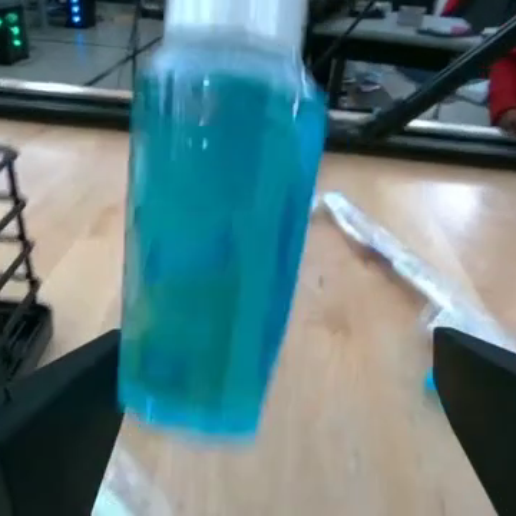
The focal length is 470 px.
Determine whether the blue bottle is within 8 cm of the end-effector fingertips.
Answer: Yes.
